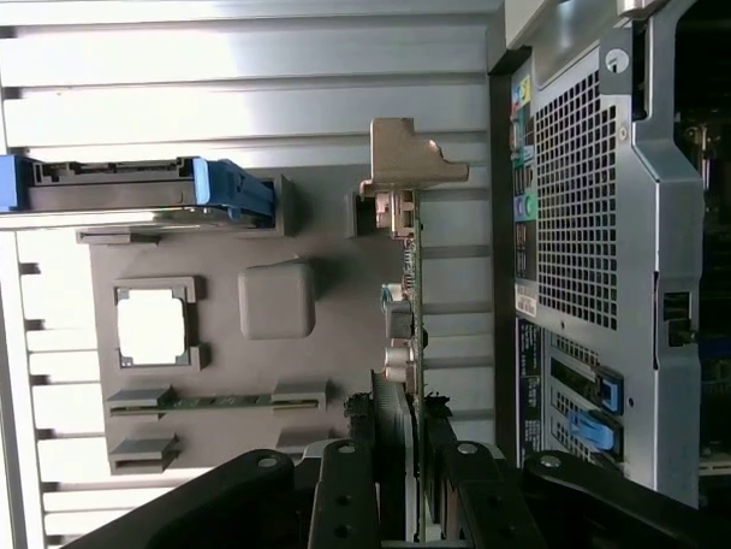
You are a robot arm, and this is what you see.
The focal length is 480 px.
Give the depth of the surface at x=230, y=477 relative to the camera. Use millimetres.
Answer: about 94 mm
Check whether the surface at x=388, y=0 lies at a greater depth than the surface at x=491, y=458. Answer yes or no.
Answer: yes
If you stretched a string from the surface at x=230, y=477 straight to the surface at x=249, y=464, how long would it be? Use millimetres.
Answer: about 6 mm
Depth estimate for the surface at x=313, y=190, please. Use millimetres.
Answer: about 326 mm
